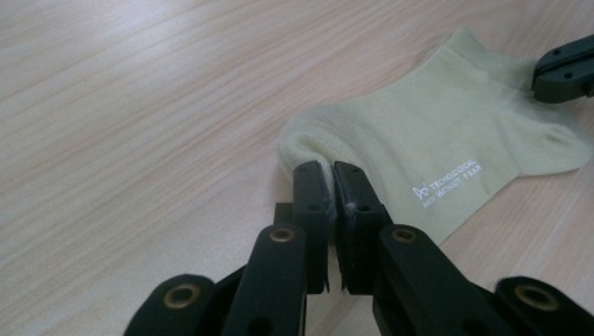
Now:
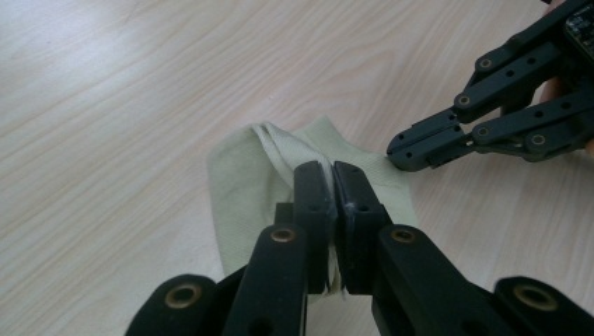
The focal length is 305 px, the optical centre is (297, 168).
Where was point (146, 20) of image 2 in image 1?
out of view
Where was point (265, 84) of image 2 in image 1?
[395, 15]
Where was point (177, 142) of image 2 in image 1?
[312, 54]
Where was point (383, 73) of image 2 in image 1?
[515, 20]
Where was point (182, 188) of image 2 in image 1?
[319, 95]
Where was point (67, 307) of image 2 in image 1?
[215, 183]
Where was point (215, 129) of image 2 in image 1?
[348, 48]
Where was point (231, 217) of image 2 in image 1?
[369, 129]
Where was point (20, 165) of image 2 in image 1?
[168, 54]
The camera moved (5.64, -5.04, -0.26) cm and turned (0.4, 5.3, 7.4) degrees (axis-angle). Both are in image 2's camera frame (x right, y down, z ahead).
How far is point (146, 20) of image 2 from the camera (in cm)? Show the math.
In image 1: out of view, so can't triangulate
Depth ≈ 22.5 cm
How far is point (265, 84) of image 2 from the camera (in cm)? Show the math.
In image 1: (395, 15)
Lens distortion: small
Corrected for the turn = (395, 15) rotated by (-0.4, -5.3, -7.4) degrees = (345, 12)
Shift in x = 345 - 265 = 80 px
Pixels from centre = 345 - 297 = 48 px
Depth = (focal length · move right - pixels from centre · move ahead) / shift = (305 · 5.64 - 48 · (-0.26)) / 80 = (1720.2 - (-12.48)) / 80 = 1732.68 / 80 = 21.7 cm
